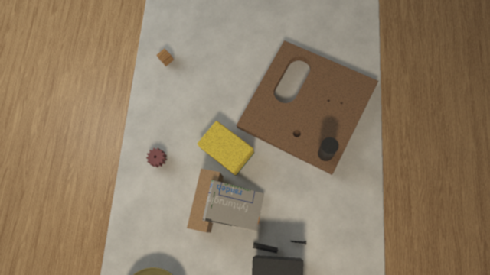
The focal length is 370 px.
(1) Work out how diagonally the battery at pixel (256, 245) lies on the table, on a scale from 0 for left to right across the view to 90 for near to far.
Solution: Approximately 12 degrees
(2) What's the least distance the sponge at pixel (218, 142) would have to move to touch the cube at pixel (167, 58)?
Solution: Approximately 18 cm
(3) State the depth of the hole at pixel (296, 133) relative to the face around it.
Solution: Approximately 1 cm
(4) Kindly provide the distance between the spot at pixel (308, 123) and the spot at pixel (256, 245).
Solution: Approximately 24 cm
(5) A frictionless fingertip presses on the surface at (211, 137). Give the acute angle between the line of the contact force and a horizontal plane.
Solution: Approximately 90 degrees
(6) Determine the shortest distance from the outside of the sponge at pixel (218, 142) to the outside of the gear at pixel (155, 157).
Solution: Approximately 7 cm
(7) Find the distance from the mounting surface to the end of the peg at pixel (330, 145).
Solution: Approximately 6 cm
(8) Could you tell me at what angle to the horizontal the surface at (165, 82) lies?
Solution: Approximately 0 degrees
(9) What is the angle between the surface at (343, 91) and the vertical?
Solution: Approximately 90 degrees
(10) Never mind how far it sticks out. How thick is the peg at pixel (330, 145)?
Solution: Approximately 3 cm
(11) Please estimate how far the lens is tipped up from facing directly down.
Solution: Approximately 16 degrees
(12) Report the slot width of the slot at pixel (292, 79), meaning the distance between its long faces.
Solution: Approximately 5 cm
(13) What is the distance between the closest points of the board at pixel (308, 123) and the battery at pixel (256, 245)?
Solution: Approximately 16 cm
